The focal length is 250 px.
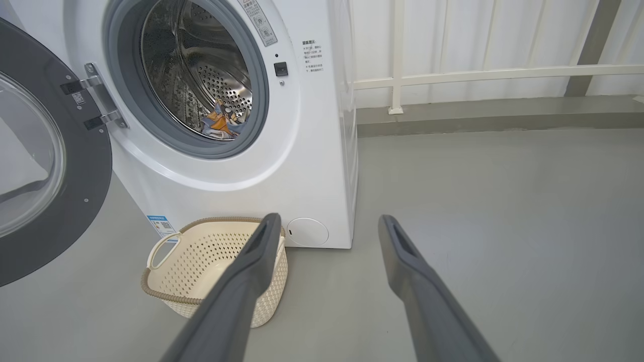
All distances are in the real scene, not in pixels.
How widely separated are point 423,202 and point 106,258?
1009mm

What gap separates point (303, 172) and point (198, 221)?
0.314 m

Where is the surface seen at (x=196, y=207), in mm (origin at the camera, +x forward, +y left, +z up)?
(629, 320, -71)

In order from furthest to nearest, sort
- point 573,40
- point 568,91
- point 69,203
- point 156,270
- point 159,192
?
point 568,91 → point 573,40 → point 159,192 → point 156,270 → point 69,203

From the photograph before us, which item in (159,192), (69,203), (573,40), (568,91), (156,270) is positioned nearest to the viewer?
(69,203)

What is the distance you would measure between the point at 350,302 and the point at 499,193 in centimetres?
59.3

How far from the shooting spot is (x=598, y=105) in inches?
41.87

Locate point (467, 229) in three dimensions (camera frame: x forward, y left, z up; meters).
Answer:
(0.662, -0.391, -0.132)

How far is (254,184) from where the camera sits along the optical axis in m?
0.554

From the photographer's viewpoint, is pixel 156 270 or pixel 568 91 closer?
pixel 156 270

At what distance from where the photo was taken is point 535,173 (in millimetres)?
826

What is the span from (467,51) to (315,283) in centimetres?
117.6

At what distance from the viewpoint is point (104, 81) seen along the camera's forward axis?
480 millimetres

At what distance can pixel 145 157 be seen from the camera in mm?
572

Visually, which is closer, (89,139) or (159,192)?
(89,139)

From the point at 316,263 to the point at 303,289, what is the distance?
7.7cm

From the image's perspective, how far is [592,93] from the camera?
1.150m

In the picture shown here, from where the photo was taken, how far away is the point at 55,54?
1.447 feet

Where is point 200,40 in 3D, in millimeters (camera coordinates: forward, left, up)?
(712, 355, 409)

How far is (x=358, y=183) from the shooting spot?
910 millimetres

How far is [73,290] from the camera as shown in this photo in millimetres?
658

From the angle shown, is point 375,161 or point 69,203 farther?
point 375,161

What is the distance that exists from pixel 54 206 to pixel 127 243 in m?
0.427
